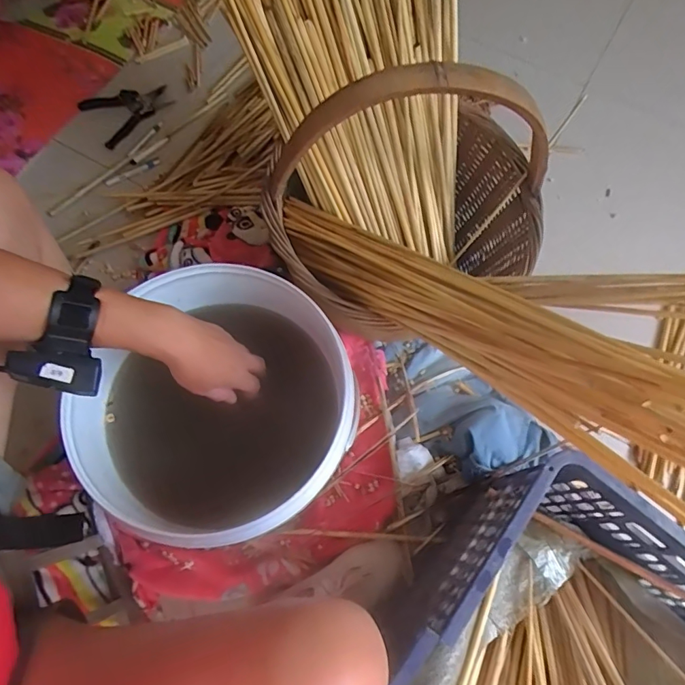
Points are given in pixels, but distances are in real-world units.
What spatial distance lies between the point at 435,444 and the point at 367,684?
1.657 ft

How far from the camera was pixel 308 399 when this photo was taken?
720 millimetres

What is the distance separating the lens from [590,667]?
1.751 feet

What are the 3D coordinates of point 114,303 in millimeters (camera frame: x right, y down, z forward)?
(-202, -34, 416)

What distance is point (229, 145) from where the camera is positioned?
0.980m

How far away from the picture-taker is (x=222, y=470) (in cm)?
74.9

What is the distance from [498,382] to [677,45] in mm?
1280

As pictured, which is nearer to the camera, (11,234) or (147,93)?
(11,234)

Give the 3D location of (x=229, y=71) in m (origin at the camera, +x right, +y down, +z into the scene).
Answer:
(-0.257, -0.618, 1.066)

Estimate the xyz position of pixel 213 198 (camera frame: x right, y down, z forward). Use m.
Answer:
(-0.262, -0.292, 0.949)

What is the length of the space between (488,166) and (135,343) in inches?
25.57

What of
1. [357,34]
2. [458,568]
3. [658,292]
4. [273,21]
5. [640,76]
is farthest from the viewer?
[640,76]

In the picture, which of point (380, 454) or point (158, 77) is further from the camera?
point (158, 77)

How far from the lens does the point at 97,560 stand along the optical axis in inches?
27.89

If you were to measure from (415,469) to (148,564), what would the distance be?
1.381 feet

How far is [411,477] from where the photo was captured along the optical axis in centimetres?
75.3

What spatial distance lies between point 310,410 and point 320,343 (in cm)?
17.2

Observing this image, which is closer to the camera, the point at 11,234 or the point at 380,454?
the point at 11,234

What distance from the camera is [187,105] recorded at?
103.1 centimetres

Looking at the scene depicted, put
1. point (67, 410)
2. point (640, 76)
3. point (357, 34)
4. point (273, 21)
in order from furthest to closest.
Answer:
point (640, 76) → point (357, 34) → point (273, 21) → point (67, 410)

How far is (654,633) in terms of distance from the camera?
0.552 metres

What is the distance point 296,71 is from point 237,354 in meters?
0.440

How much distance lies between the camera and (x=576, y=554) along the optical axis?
0.608m
